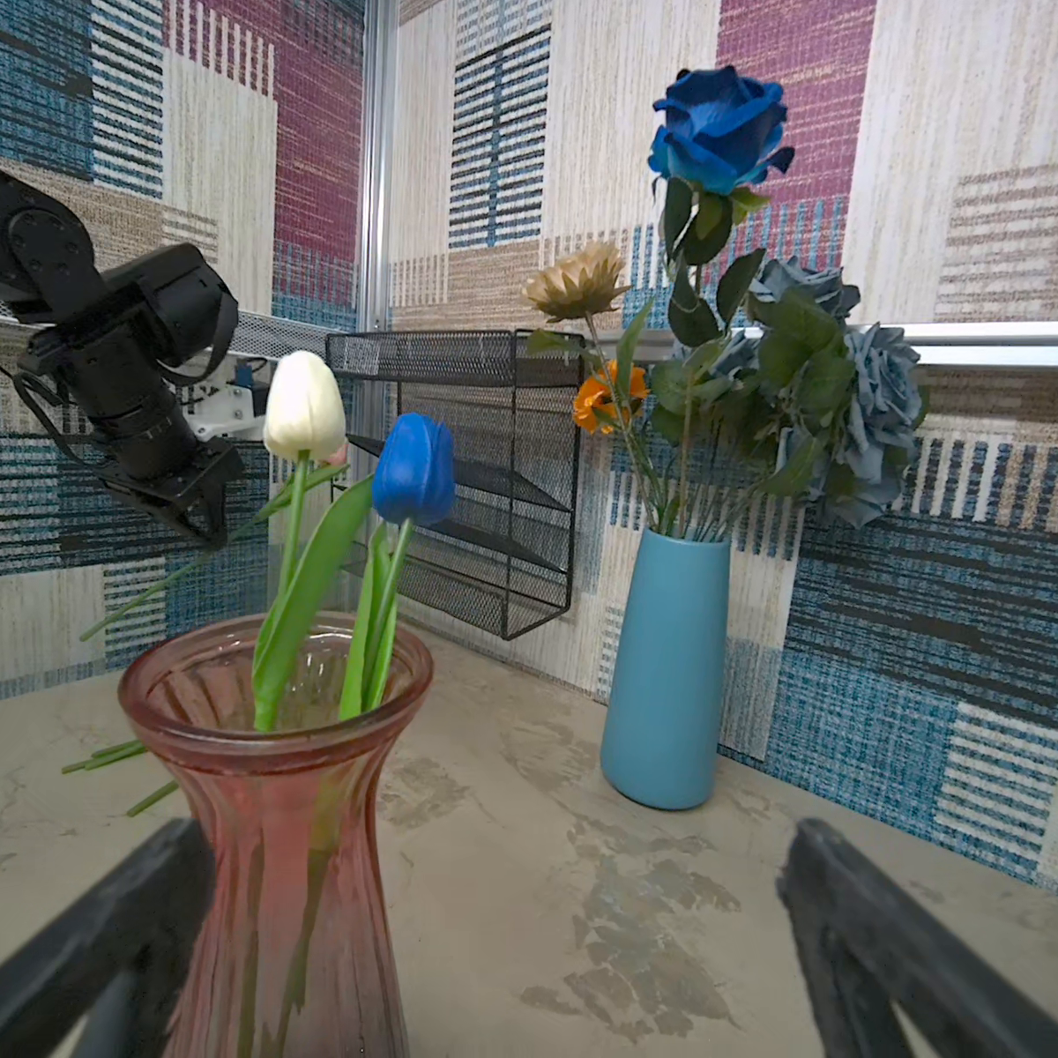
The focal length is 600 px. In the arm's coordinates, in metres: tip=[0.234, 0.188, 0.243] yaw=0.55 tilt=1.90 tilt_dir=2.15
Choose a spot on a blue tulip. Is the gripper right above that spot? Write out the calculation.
Blue tulip: pixel (414, 468)
Going straight down, the gripper lands: below the image
Offset right in the image ~ -0.034 m
Offset up in the image ~ 0.158 m
Image right, in the arm's axes = (cos(yaw), sin(yaw)) = (cos(0.55), sin(0.55)) = (0.853, 0.523)
Image up, in the arm's axes = (-sin(yaw), cos(yaw)) = (-0.523, 0.853)
Move = offset right * image right + offset up * image up = -0.034 * (0.853, 0.523) + 0.158 * (-0.523, 0.853) = (-0.112, 0.117) m
New position = tip + move = (0.234, 0.188) + (-0.112, 0.117) = (0.122, 0.305) m
Length of the move = sqrt((-0.112)**2 + 0.117**2) = 0.162 m
Lined up (within 0.02 m)? 0.162 >= 0.02, so no
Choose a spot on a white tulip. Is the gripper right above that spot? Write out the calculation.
White tulip: pixel (303, 406)
Going straight down, the gripper lands: below the image
Offset right in the image ~ -0.081 m
Offset up in the image ~ 0.164 m
Image right, in the arm's axes = (cos(yaw), sin(yaw)) = (cos(0.55), sin(0.55)) = (0.853, 0.523)
Image up, in the arm's axes = (-sin(yaw), cos(yaw)) = (-0.523, 0.853)
Move = offset right * image right + offset up * image up = -0.081 * (0.853, 0.523) + 0.164 * (-0.523, 0.853) = (-0.155, 0.098) m
New position = tip + move = (0.234, 0.188) + (-0.155, 0.098) = (0.079, 0.286) m
Length of the move = sqrt((-0.155)**2 + 0.098**2) = 0.183 m
Lined up (within 0.02 m)? 0.183 >= 0.02, so no
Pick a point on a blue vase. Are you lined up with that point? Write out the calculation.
Blue vase: pixel (667, 674)
Going straight down, the gripper lands: below the image
Offset right in the image ~ 0.154 m
Offset up in the image ~ 0.375 m
Image right, in the arm's axes = (cos(yaw), sin(yaw)) = (cos(0.55), sin(0.55)) = (0.853, 0.523)
Image up, in the arm's axes = (-sin(yaw), cos(yaw)) = (-0.523, 0.853)
Move = offset right * image right + offset up * image up = 0.154 * (0.853, 0.523) + 0.375 * (-0.523, 0.853) = (-0.065, 0.400) m
New position = tip + move = (0.234, 0.188) + (-0.065, 0.400) = (0.169, 0.588) m
Length of the move = sqrt((-0.065)**2 + 0.400**2) = 0.405 m
Lined up (within 0.02 m)? 0.405 >= 0.02, so no
